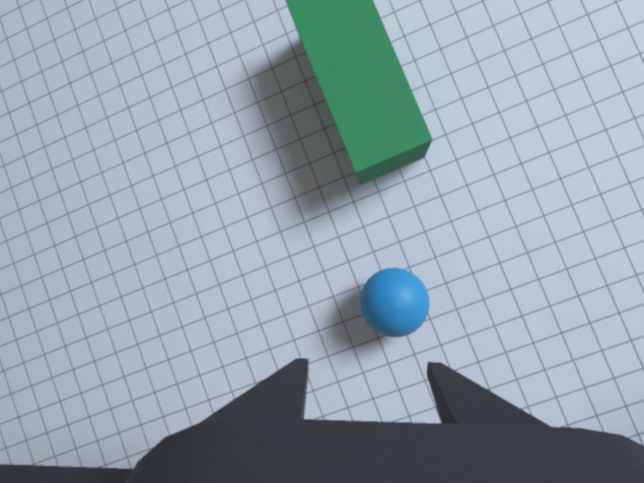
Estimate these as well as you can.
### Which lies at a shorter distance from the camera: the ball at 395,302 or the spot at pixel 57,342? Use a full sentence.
In this photo, of the ball at 395,302 and the spot at pixel 57,342, the one closer to the camera is the ball at 395,302.

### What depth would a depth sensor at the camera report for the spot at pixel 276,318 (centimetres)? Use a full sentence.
In camera coordinates, the spot at pixel 276,318 has a depth of 27.5 cm.

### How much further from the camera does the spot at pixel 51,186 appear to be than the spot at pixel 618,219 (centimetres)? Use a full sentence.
How much farther the spot at pixel 51,186 is than the spot at pixel 618,219 from the camera: 5.0 cm.

